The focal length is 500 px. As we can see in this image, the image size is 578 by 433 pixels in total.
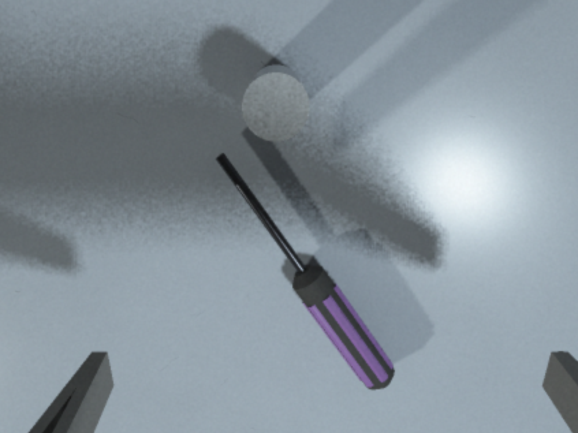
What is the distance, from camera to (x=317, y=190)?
0.521ft

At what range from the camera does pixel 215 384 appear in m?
0.183

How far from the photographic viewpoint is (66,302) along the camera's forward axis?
17.0 centimetres

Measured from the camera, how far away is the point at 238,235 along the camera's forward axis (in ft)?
0.536

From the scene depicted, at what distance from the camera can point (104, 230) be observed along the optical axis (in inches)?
6.37

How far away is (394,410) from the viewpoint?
0.619ft

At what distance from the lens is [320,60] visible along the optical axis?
0.478 ft

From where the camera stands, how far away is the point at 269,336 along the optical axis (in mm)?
177

